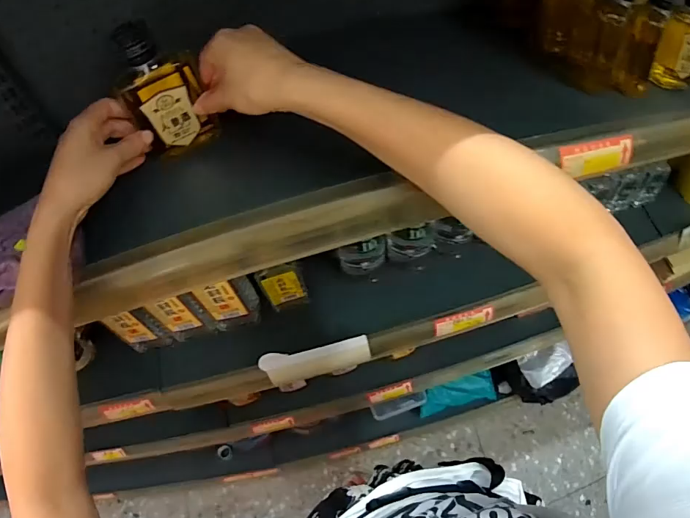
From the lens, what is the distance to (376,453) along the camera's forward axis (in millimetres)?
1322

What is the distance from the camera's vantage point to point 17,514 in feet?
0.71

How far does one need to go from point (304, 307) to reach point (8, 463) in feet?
1.61

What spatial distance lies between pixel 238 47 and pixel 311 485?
4.378 feet

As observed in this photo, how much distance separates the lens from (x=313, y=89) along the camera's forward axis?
28.6 centimetres

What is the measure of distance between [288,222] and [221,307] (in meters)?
0.28

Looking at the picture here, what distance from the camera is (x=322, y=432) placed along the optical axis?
116.1cm

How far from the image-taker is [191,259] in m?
0.35

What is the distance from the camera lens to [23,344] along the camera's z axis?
0.25 m

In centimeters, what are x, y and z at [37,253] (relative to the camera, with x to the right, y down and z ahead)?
(-22.0, -0.7, 27.0)

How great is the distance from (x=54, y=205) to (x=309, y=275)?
1.410 ft

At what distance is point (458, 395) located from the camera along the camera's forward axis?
123.0 cm

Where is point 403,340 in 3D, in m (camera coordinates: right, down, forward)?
(0.084, 0.115, 0.630)

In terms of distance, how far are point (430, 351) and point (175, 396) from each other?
520 millimetres

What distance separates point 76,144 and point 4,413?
216 millimetres

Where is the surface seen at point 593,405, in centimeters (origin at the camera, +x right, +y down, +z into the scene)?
(14.1, 7.8, 21.4)

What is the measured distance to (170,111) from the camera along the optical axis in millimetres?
362

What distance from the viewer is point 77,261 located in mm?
354
